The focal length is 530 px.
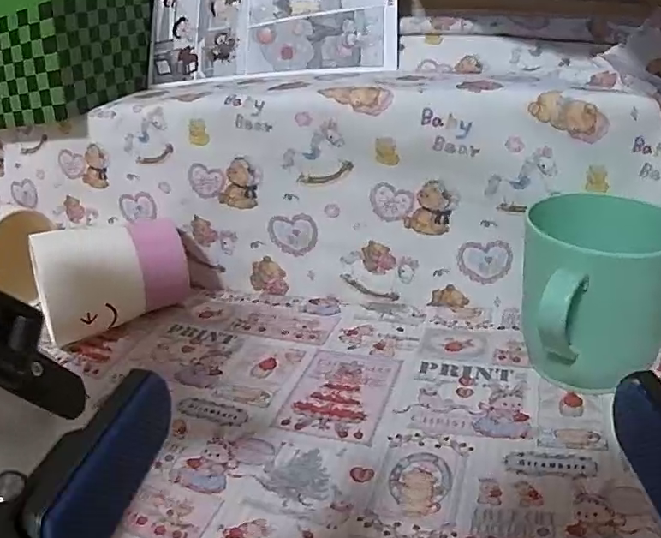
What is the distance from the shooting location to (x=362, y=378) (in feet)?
0.969

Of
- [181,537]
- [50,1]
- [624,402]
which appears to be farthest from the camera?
[50,1]

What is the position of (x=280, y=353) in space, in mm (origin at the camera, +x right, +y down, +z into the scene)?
(-32, 52, 325)

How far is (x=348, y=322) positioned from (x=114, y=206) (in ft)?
0.692

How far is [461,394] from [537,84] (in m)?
0.195

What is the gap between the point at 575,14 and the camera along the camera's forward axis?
36.0cm

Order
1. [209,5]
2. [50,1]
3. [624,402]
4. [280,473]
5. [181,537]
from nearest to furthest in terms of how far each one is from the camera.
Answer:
[624,402]
[181,537]
[280,473]
[50,1]
[209,5]

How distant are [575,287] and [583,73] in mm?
190

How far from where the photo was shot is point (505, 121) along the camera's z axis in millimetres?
285

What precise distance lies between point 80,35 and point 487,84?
0.305m

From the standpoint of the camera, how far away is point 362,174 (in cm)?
33.1

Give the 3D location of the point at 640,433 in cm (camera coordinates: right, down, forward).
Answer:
(6.0, 3.4, 8.7)

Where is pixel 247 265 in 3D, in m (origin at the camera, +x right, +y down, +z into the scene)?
(-0.061, -0.002, 0.388)

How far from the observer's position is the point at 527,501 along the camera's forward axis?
199 mm

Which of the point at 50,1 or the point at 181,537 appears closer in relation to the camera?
the point at 181,537

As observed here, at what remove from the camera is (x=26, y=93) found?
352 millimetres

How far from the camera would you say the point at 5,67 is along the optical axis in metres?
0.346

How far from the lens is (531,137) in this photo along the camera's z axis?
0.285 meters

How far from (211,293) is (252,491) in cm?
20.4

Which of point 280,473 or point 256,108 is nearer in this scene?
point 280,473

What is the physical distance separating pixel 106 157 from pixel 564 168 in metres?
0.330

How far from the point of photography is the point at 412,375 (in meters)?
0.292

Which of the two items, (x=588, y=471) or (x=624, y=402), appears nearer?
(x=624, y=402)
